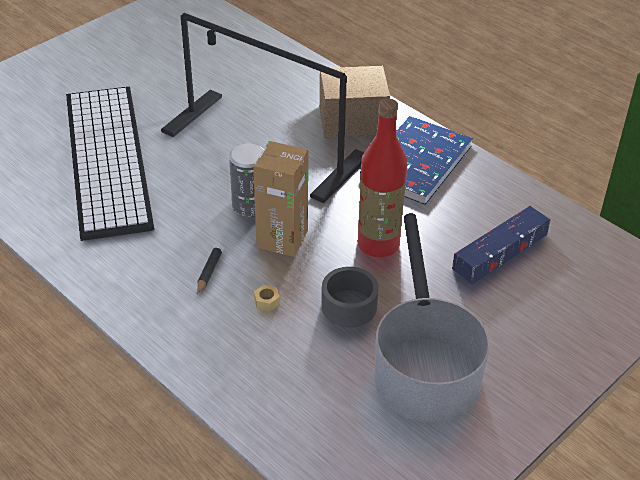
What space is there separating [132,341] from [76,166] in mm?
448

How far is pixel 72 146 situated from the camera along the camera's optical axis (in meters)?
2.010

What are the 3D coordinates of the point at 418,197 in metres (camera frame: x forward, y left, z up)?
(1.922, -0.181, 0.078)

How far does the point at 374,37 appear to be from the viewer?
4022 millimetres

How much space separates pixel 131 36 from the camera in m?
2.316

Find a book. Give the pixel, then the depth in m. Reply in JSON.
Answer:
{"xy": [429, 156], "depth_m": 1.993}

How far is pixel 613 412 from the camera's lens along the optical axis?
274.1 cm

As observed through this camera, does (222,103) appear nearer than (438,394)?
No

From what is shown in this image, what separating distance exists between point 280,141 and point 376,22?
2.172m

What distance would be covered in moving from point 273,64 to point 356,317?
0.767 metres

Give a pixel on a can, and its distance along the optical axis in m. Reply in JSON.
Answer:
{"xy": [243, 177], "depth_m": 1.825}

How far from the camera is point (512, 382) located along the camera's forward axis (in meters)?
1.625

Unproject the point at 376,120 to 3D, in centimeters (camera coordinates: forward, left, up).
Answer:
(204.4, -11.1, 23.4)

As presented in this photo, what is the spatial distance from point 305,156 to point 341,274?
20.5cm

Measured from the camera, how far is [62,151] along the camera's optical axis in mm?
2021

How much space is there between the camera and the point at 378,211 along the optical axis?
5.735ft

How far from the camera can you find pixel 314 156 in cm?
202.0

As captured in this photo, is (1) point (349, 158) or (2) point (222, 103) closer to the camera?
(1) point (349, 158)

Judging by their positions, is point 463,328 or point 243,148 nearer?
point 463,328
